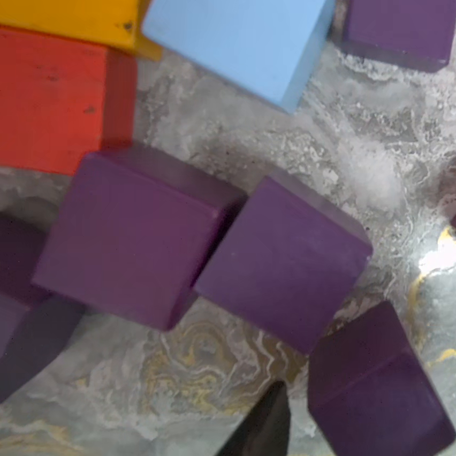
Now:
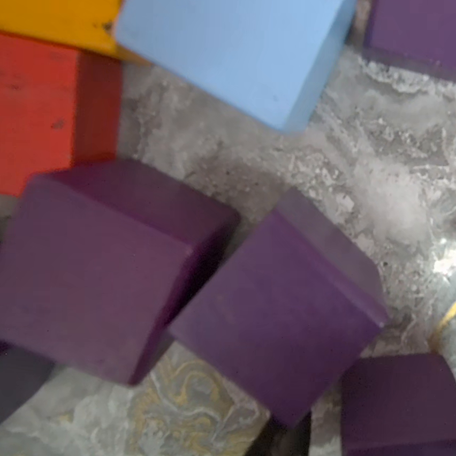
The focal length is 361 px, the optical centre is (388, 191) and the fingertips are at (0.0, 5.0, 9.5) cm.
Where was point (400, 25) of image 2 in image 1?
[373, 22]
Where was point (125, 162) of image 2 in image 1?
[139, 145]
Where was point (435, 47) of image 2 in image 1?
[402, 40]
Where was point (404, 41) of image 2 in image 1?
[377, 34]
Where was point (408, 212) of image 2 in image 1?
[385, 182]
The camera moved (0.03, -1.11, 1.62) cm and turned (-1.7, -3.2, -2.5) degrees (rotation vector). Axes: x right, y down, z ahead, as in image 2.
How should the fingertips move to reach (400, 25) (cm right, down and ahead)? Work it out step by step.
Match in image 1: (373, 22)
Lens distortion: small, but non-square pixels can throw off triangulation
Estimated depth ≈ 7.6 cm
Right of the camera ≈ 0.2 cm
Down from the camera ≈ -3.3 cm
From the fingertips = (right, down, depth) - fingertips = (0.2, -3.3, 7.6) - (0.0, 5.0, 9.5) = (0.2, -8.3, -1.9) cm
Would closing now pinch that exact spot? no
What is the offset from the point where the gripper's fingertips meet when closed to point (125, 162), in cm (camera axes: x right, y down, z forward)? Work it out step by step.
Match in image 1: (139, 145)
Lens distortion: small
With the camera's turn undone = (139, 145) rotated by (1.7, 3.2, 2.5) degrees = (169, 126)
Parallax in x = 169 - 125 = 44 px
Pixels from centre = 169 - 388 = -219 px
Depth = (focal length · move right - pixels from centre · move ahead) / parallax = (361 · 0.03 - (-219) · 1.62) / 44 = (10.83 - (-354.78)) / 44 = 365.61 / 44 = 8.3 cm
Right of the camera = (x - centre x) · depth / focal length = (125 - 388) · 8.3 / 361 = -6.0 cm
Down from the camera = (y - centre y) · depth / focal length = (162 - 191) · 8.3 / 361 = -0.7 cm
From the fingertips = (right, down, depth) - fingertips = (-6.0, -0.7, 8.3) - (0.0, 5.0, 9.5) = (-6.0, -5.7, -1.2) cm
Would closing now pinch that exact spot? no
